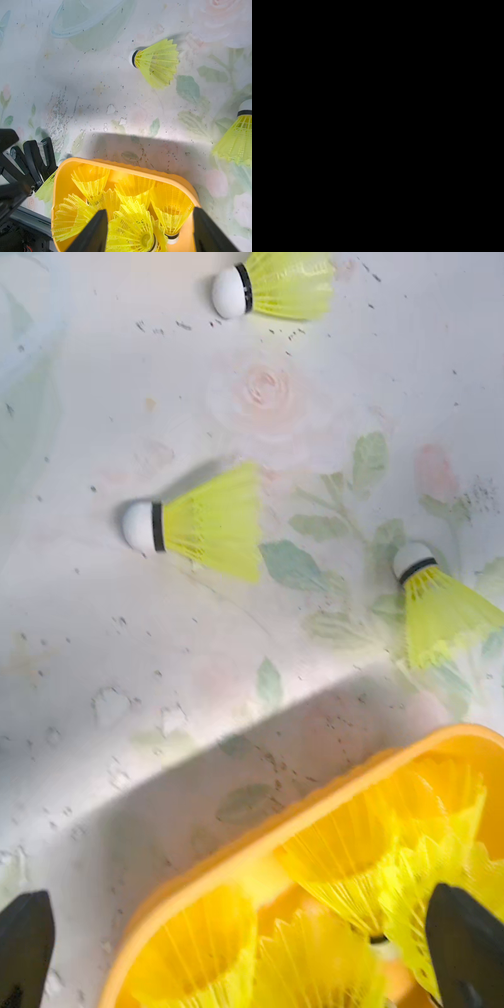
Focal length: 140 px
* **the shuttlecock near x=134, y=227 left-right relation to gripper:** left
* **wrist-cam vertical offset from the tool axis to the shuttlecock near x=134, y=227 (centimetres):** down by 11.9
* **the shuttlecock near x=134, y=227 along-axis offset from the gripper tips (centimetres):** 6.7
